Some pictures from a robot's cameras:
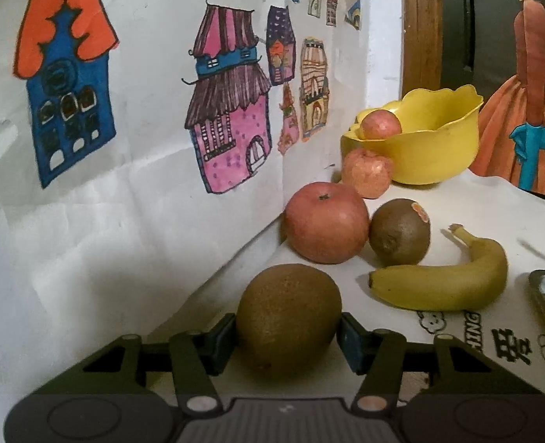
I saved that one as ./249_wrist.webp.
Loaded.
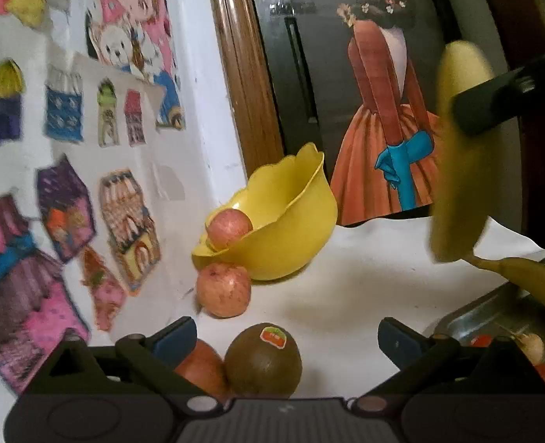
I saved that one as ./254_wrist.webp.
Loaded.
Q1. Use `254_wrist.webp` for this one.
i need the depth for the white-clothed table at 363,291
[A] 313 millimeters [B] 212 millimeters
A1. A

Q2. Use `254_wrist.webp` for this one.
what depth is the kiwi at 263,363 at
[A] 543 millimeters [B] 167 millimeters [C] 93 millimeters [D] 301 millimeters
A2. B

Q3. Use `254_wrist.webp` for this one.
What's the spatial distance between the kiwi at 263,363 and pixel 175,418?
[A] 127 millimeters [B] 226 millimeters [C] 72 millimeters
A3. A

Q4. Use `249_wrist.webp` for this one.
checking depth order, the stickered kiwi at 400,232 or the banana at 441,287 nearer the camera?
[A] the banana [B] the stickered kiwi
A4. A

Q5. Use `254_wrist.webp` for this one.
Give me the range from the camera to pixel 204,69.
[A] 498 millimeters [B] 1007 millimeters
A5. A

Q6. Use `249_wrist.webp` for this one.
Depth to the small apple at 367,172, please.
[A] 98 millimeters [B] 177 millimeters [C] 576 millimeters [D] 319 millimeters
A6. D

